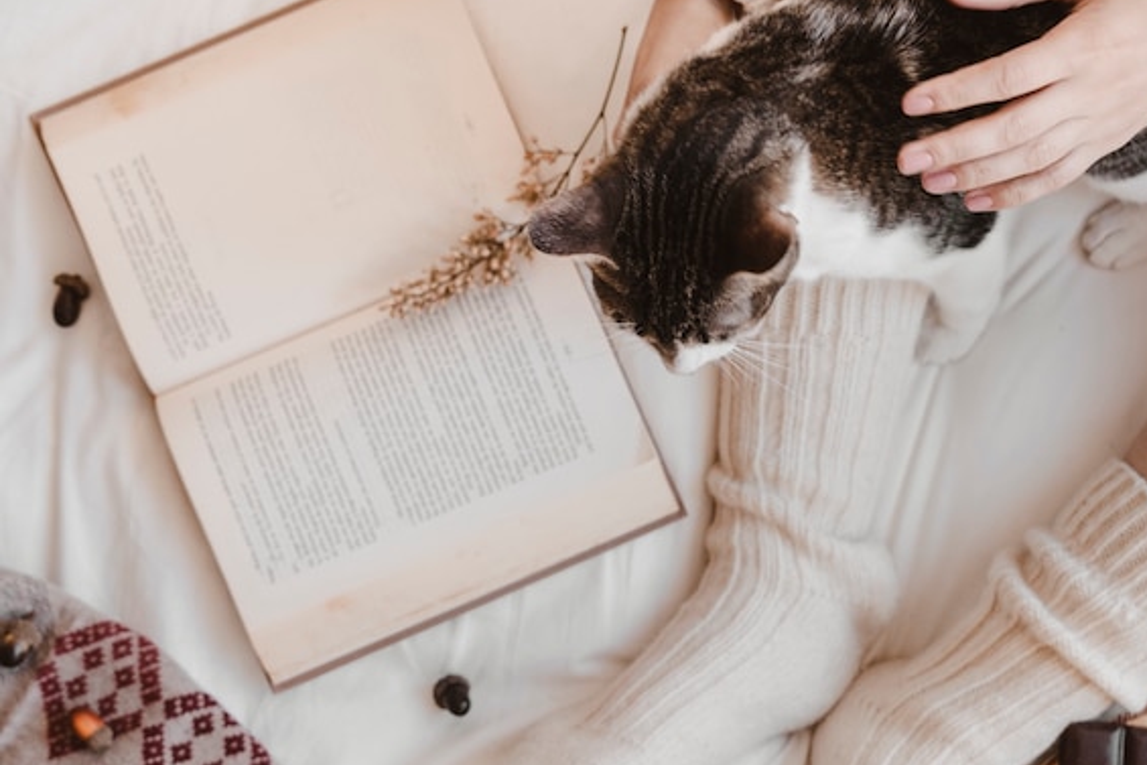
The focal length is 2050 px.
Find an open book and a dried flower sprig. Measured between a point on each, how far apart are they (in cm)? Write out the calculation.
Open book: at (307, 337), depth: about 101.8 cm
Dried flower sprig: at (500, 234), depth: about 100.3 cm
Offset across the image: about 10.9 cm
Depth offset = 101.8 - 100.3 = 1.5 cm
Total distance = sqrt(offset across the image^2 + depth offset^2) = sqrt(10.9^2 + 1.5^2) = 11.0 cm
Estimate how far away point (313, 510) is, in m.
1.02
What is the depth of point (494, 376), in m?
1.02
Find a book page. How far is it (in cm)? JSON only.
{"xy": [415, 463], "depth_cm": 101.9}
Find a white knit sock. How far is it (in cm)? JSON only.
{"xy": [752, 573], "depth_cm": 102.7}
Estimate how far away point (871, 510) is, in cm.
104.4
